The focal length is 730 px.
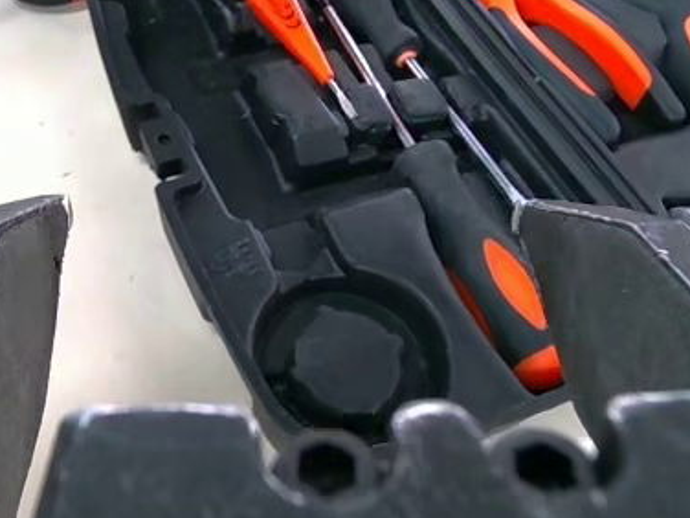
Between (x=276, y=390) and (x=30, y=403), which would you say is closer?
(x=30, y=403)

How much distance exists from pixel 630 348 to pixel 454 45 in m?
0.165

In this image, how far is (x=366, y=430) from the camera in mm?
153

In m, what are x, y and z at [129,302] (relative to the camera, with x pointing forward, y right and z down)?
(0.222, -0.068, 0.014)

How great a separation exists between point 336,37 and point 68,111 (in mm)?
108

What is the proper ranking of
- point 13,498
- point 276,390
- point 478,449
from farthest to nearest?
point 276,390 → point 13,498 → point 478,449

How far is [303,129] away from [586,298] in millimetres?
119

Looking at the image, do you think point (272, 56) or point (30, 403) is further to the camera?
point (272, 56)

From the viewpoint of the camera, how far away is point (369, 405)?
158 mm

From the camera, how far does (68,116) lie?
25.8cm

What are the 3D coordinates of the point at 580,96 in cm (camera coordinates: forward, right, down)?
(21.8, 6.8, -4.8)

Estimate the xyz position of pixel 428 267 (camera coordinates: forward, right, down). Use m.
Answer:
(0.177, 0.019, 0.002)

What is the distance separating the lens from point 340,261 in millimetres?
175

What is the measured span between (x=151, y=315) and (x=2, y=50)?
13.5cm

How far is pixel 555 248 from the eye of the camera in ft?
0.315

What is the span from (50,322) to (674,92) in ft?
0.697

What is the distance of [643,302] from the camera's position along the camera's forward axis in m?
0.078

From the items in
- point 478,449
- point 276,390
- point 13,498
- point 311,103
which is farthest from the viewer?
point 311,103

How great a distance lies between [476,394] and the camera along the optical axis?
0.529ft

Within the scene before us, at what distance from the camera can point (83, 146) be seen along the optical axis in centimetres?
25.2

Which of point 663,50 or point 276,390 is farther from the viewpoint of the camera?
point 663,50

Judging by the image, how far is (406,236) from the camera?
7.10 inches
